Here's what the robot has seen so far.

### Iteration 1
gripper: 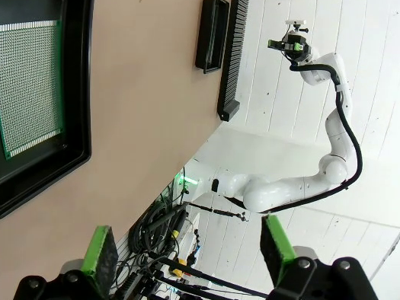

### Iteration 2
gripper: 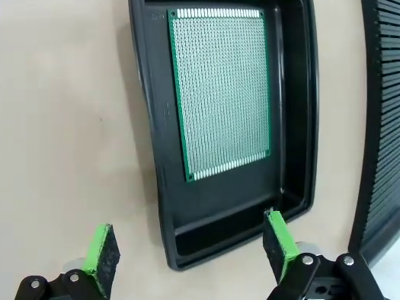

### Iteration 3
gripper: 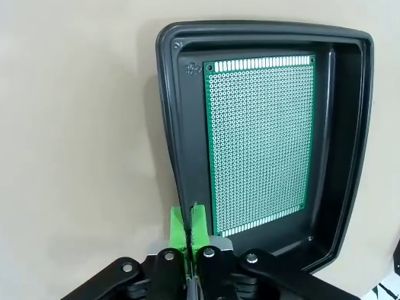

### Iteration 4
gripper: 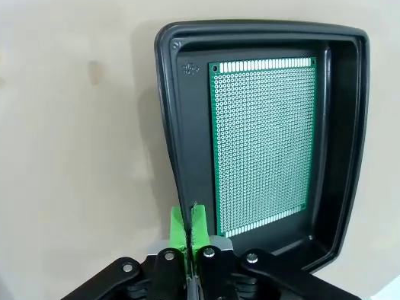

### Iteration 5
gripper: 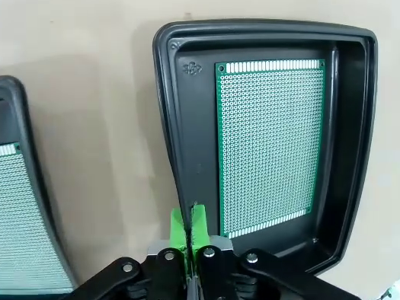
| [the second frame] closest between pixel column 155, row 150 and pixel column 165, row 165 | pixel column 155, row 150 |
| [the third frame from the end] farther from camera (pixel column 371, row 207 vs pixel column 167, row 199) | pixel column 371, row 207 |
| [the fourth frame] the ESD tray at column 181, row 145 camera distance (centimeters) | 11.7 |
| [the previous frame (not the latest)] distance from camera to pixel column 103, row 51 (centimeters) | 12.6 |
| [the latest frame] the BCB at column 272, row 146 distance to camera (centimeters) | 15.7 |
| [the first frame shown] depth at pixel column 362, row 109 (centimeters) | 180.5 |
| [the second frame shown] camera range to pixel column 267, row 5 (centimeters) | 18.4 |
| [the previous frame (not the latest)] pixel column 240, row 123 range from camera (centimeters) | 14.8 |
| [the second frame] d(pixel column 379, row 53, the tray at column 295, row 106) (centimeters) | 15.8 |
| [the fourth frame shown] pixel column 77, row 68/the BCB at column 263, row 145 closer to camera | pixel column 77, row 68 |
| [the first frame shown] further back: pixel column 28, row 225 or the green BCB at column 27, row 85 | pixel column 28, row 225 |
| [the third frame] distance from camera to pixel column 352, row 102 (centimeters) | 15.2 |
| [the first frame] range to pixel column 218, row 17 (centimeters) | 64.8 |
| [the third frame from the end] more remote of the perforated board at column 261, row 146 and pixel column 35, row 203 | perforated board at column 261, row 146 |
